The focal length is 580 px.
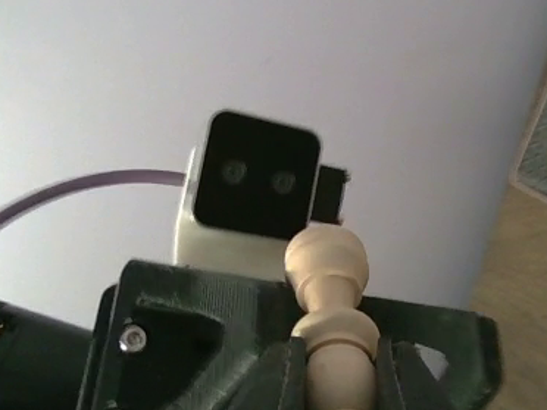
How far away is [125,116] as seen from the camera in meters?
0.65

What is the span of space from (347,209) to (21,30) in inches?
16.12

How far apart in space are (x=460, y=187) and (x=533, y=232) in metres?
0.15

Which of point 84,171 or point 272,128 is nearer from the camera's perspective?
point 272,128

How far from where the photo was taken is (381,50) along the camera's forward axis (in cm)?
67.4

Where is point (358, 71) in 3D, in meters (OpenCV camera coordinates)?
(0.101, -0.160, 0.673)

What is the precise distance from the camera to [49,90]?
636 millimetres

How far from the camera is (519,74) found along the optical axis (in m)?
0.69

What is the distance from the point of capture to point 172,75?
0.65m

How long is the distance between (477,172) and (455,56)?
14.8 centimetres

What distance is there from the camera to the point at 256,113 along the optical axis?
0.66m

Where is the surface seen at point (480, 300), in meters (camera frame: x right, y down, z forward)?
(0.225, 0.104, 0.612)

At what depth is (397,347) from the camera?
0.09 metres

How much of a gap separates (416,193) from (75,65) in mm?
416

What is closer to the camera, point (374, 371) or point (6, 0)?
point (374, 371)

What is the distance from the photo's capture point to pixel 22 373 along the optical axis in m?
0.23

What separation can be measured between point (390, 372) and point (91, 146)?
609mm

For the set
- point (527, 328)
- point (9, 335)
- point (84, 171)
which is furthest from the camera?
point (84, 171)

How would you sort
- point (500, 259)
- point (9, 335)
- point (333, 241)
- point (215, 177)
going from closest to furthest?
point (333, 241) → point (215, 177) → point (9, 335) → point (500, 259)

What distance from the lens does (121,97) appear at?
2.115 feet

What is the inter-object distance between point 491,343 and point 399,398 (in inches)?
2.30

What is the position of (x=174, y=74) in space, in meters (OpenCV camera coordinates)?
(-0.110, -0.147, 0.650)
